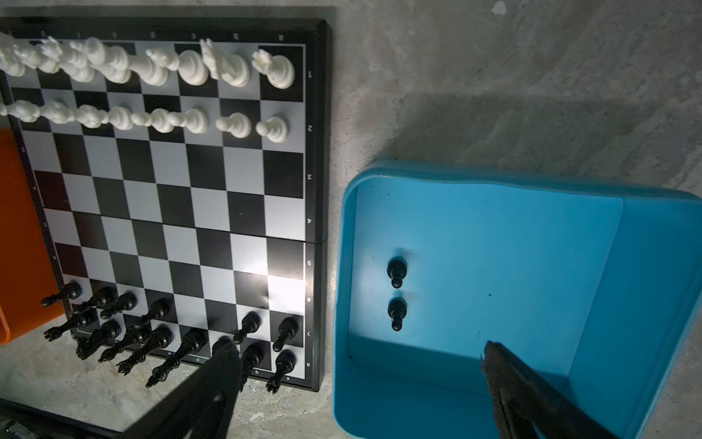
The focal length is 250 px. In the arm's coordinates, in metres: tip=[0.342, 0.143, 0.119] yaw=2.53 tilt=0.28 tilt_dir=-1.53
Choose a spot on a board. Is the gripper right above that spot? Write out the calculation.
Board: at (178, 215)
Where the gripper would land: (381, 247)
Error right in the picture ≈ -0.169 m
Error up in the picture ≈ 0.021 m
Picture right, in the arm's axes = (cos(yaw), sin(yaw)) = (cos(2.53), sin(2.53)) = (-0.819, 0.574)
Picture up, in the arm's axes = (-sin(yaw), cos(yaw)) = (-0.574, -0.819)
Move = error right * picture right + error up * picture up = -0.169 * (-0.819, 0.574) + 0.021 * (-0.574, -0.819) = (0.126, -0.114) m
Goal = tip + move = (0.342, 0.143) + (0.126, -0.114) = (0.468, 0.029) m
Length of the move = sqrt(0.126^2 + (-0.114)^2) = 0.170 m
Lined up (within 0.02 m)? 0.170 >= 0.02, so no
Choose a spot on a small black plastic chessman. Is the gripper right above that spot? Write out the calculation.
Small black plastic chessman: at (286, 360)
Where the gripper would land: (381, 247)
Error right in the picture ≈ -0.081 m
Error up in the picture ≈ -0.100 m
Picture right, in the arm's axes = (cos(yaw), sin(yaw)) = (cos(2.53), sin(2.53)) = (-0.819, 0.574)
Picture up, in the arm's axes = (-sin(yaw), cos(yaw)) = (-0.574, -0.819)
Move = error right * picture right + error up * picture up = -0.081 * (-0.819, 0.574) + (-0.100) * (-0.574, -0.819) = (0.124, 0.035) m
Goal = tip + move = (0.342, 0.143) + (0.124, 0.035) = (0.466, 0.178) m
Length of the move = sqrt(0.124^2 + 0.035^2) = 0.129 m
Lined up (within 0.02 m)? 0.129 >= 0.02, so no
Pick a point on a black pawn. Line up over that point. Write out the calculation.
Black pawn: at (289, 326)
Where the gripper would land: (381, 247)
Error right in the picture ≈ -0.076 m
Error up in the picture ≈ -0.067 m
Picture right, in the arm's axes = (cos(yaw), sin(yaw)) = (cos(2.53), sin(2.53)) = (-0.819, 0.574)
Picture up, in the arm's axes = (-sin(yaw), cos(yaw)) = (-0.574, -0.819)
Move = error right * picture right + error up * picture up = -0.076 * (-0.819, 0.574) + (-0.067) * (-0.574, -0.819) = (0.101, 0.011) m
Goal = tip + move = (0.342, 0.143) + (0.101, 0.011) = (0.443, 0.154) m
Length of the move = sqrt(0.101^2 + 0.011^2) = 0.102 m
Lined up to begin with (within 0.02 m)? 0.102 >= 0.02, so no
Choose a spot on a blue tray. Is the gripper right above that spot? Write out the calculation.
Blue tray: at (552, 266)
Where the gripper would land: (381, 247)
Error right in the picture ≈ 0.127 m
Error up in the picture ≈ -0.006 m
Picture right, in the arm's axes = (cos(yaw), sin(yaw)) = (cos(2.53), sin(2.53)) = (-0.819, 0.574)
Picture up, in the arm's axes = (-sin(yaw), cos(yaw)) = (-0.574, -0.819)
Move = error right * picture right + error up * picture up = 0.127 * (-0.819, 0.574) + (-0.006) * (-0.574, -0.819) = (-0.101, 0.078) m
Goal = tip + move = (0.342, 0.143) + (-0.101, 0.078) = (0.241, 0.221) m
Length of the move = sqrt((-0.101)^2 + 0.078^2) = 0.128 m
Lined up (within 0.02 m)? 0.128 >= 0.02, so no
